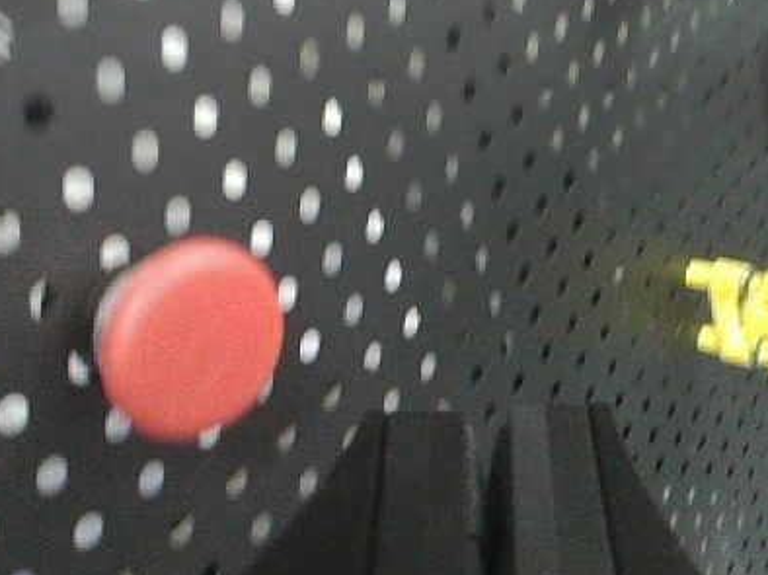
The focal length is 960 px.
### how wide is the smaller red button at pixel 186,336, more than 6.7 cm?
no

